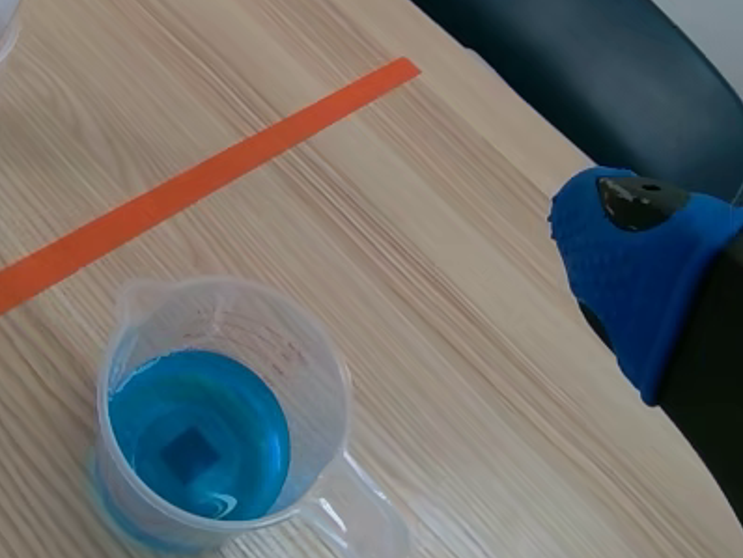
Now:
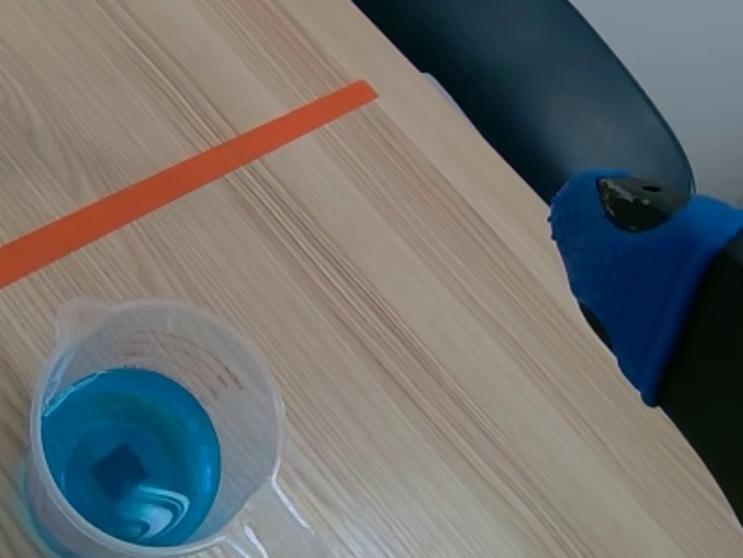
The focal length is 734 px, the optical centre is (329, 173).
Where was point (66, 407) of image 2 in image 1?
[131, 391]
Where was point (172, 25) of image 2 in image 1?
[209, 14]
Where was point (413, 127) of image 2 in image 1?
[459, 100]
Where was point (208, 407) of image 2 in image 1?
[272, 386]
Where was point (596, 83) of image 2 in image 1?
[645, 42]
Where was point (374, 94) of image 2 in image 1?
[417, 70]
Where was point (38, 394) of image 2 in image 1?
[103, 380]
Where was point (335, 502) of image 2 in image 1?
[407, 479]
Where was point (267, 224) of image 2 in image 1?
[319, 205]
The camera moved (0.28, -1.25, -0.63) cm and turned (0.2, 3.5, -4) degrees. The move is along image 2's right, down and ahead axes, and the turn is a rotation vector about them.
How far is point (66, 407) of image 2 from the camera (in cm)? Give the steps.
Match in image 1: (131, 391)
Lens distortion: small
Corrected for the turn = (131, 391) rotated by (-0.2, -3.5, 4) degrees = (67, 382)
Disparity in y = 382 - 407 = -25 px
Pixels from centre = 382 - 173 = 209 px
Depth = (focal length × move down - pixels from centre × move ahead) / disparity = (734 × (-1.25) - 209 × (-0.63)) / (-25) = (-917.5 - (-131.67)) / (-25) = -785.83 / (-25) = 31.4 cm
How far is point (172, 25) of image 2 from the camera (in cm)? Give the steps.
Match in image 1: (209, 14)
Lens distortion: small
Corrected for the turn = (209, 14) rotated by (-0.2, -3.5, 4) degrees = (174, 5)
Disparity in y = 5 - 25 = -20 px
Pixels from centre = 5 - 173 = -168 px
Depth = (focal length × move down - pixels from centre × move ahead) / disparity = (734 × (-1.25) - (-168) × (-0.63)) / (-20) = (-917.5 - 105.84) / (-20) = -1023.34 / (-20) = 51.2 cm
